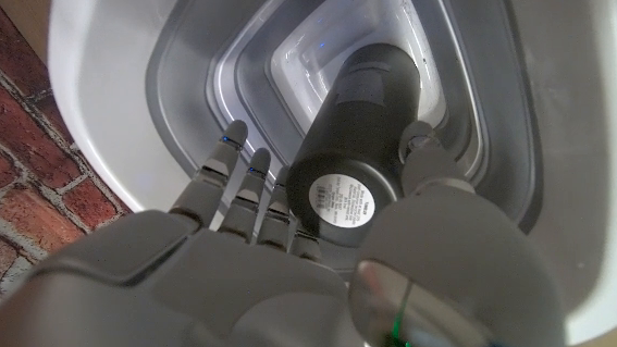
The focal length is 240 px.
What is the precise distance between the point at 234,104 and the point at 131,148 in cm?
9.2

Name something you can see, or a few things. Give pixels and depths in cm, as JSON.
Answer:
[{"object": "black cup", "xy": [359, 156], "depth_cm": 10.6}]

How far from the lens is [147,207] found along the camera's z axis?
163mm

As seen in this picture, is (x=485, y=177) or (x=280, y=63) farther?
(x=280, y=63)

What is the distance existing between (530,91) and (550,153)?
0.081ft

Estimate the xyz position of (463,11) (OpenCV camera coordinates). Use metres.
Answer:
(0.074, -0.071, 0.120)

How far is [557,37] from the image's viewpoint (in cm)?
7.0

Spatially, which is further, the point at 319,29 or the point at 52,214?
the point at 52,214

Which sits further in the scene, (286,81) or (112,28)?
(286,81)

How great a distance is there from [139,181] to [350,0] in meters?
0.223

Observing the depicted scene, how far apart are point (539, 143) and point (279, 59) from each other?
0.224 meters

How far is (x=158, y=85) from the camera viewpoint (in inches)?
6.29

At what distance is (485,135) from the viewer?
0.155 meters

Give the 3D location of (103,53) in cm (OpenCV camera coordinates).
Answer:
(-9.3, -5.0, 11.2)

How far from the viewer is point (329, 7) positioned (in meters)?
0.228

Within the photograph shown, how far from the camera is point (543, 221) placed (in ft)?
0.379

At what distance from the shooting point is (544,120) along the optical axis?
0.307ft

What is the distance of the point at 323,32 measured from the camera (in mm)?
245
